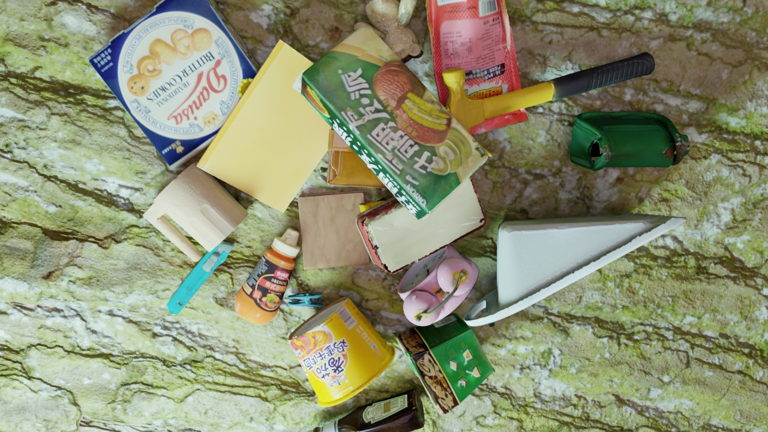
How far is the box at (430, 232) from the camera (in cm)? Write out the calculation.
Edge pixels: (366, 249), (478, 196)
Physical size: about 17.2 cm
Size in pixels = sqrt((478 - 366)^2 + (249 - 196)^2) = 124 px
Focal length: about 550 px
Distance = focal length * physical size / size in pixels = 550 * 17.2 / 124 = 76.3 cm
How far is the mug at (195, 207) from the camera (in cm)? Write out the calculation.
Edge pixels: (166, 186), (222, 242)
Physical size: about 11.3 cm
Size in pixels = sqrt((222 - 166)^2 + (242 - 186)^2) = 79 px
Distance = focal length * physical size / size in pixels = 550 * 11.3 / 79 = 78.7 cm
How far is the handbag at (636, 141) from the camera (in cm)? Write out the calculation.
Edge pixels: (570, 141), (688, 141)
Physical size: about 16.0 cm
Size in pixels = 688 - 570 = 118 px
Distance = focal length * physical size / size in pixels = 550 * 16.0 / 118 = 74.6 cm
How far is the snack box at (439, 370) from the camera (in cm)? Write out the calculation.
Edge pixels: (412, 327), (455, 406)
Physical size: about 13.6 cm
Size in pixels = sqrt((455 - 412)^2 + (406 - 327)^2) = 90 px
Distance = focal length * physical size / size in pixels = 550 * 13.6 / 90 = 83.1 cm
